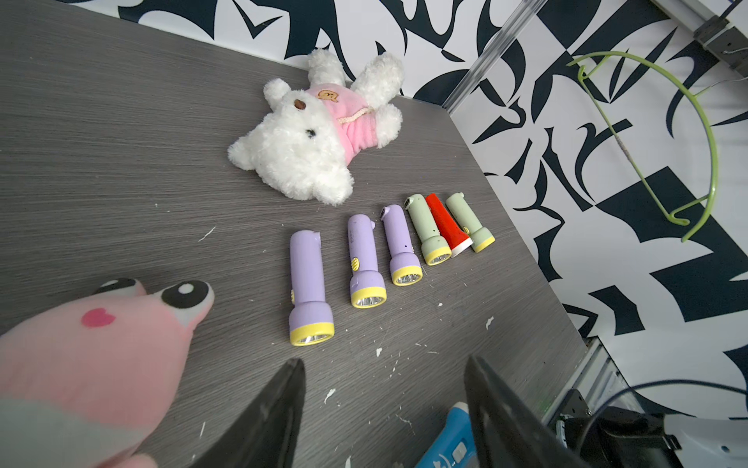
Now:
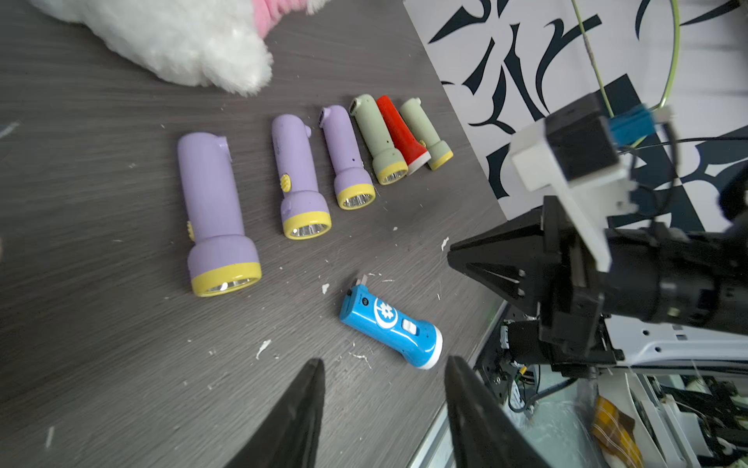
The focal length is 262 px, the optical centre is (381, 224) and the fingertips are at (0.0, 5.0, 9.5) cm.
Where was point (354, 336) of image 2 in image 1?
[401, 400]
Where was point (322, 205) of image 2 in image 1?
[380, 282]
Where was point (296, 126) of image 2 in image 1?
[364, 223]
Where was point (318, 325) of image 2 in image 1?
[372, 383]
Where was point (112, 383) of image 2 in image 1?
[237, 400]
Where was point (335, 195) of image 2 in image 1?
[390, 273]
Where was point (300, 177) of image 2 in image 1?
[366, 260]
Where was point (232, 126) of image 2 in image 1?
[322, 222]
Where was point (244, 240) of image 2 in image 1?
[324, 305]
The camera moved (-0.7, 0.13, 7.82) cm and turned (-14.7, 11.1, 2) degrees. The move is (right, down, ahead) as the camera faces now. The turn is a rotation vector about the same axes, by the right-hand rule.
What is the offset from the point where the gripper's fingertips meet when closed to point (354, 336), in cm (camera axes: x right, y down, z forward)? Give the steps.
Same point in image 1: (401, 400)
Lens distortion: small, but non-square pixels can throw off triangulation
Estimated depth ≈ 27.7 cm
Right of the camera ≈ -2.8 cm
Down from the camera ≈ 11.1 cm
From the fingertips = (right, down, depth) - fingertips = (-2.8, 11.1, 27.7) - (0.0, 5.0, 9.5) = (-2.8, 6.1, 18.2) cm
Between the fingers? no
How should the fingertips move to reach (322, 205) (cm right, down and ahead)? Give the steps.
Same point in image 1: (380, 282)
Lens distortion: small, but non-square pixels can throw off triangulation
Estimated depth ≈ 25.2 cm
Right of the camera = (x - centre x) × depth / focal length = (322 - 381) × 25.2 / 262 = -5.7 cm
Down from the camera = (y - centre y) × depth / focal length = (205 - 224) × 25.2 / 262 = -1.8 cm
From the fingertips = (right, down, depth) - fingertips = (-5.7, -1.8, 25.2) - (0.0, 5.0, 9.5) = (-5.7, -6.8, 15.7) cm
Between the fingers? no
